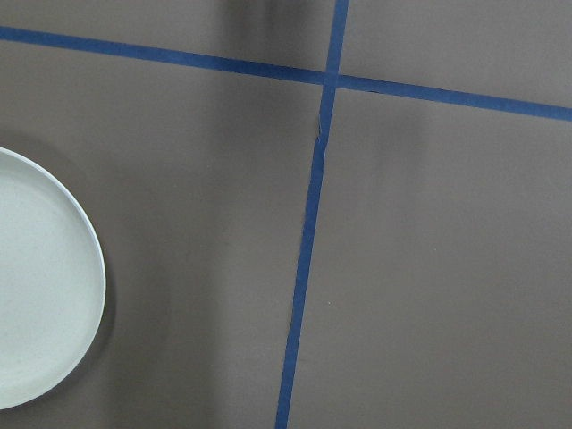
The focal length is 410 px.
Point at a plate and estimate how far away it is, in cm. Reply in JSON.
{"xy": [52, 270], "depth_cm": 33.3}
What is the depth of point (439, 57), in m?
0.330
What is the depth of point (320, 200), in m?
0.338
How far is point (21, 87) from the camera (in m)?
0.326
